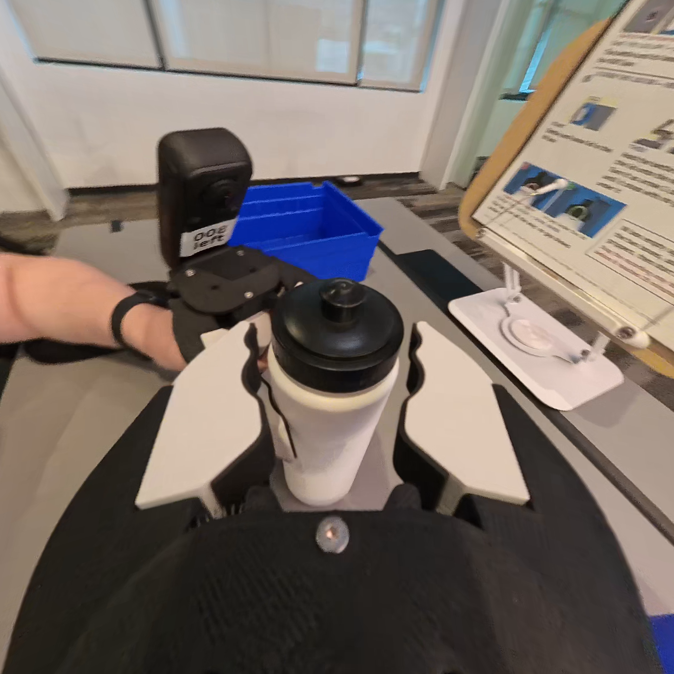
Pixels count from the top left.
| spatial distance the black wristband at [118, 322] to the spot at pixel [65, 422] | 0.13 m |
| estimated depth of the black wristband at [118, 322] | 0.27 m |
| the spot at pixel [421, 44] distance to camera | 2.54 m |
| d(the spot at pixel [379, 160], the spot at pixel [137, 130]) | 2.18 m |
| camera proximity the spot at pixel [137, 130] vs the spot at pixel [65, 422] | the spot at pixel [65, 422] |
